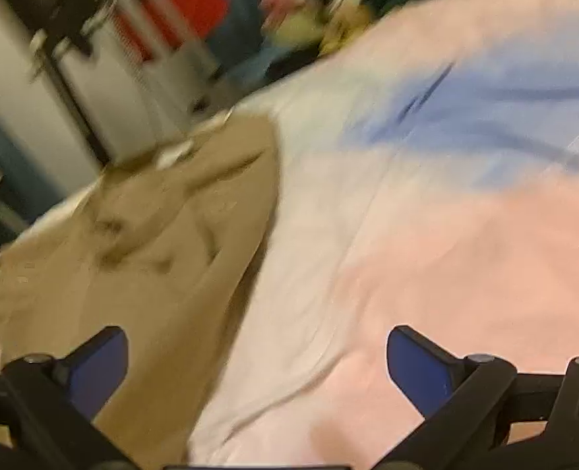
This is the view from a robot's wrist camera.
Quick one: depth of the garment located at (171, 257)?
435 mm.
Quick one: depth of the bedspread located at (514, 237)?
296 mm.
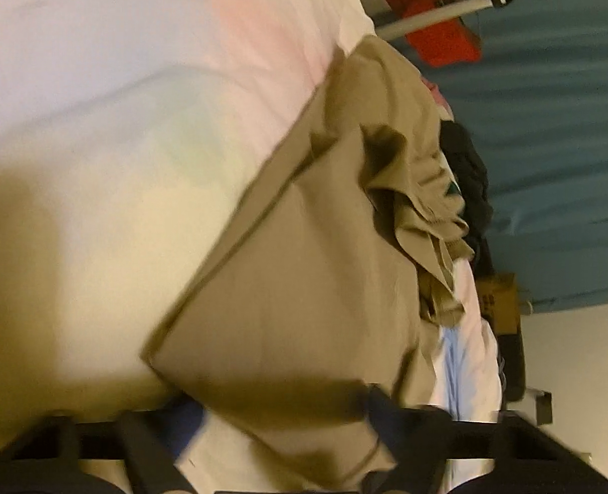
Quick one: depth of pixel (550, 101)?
1308 mm.
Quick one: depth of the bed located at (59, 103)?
98 mm.
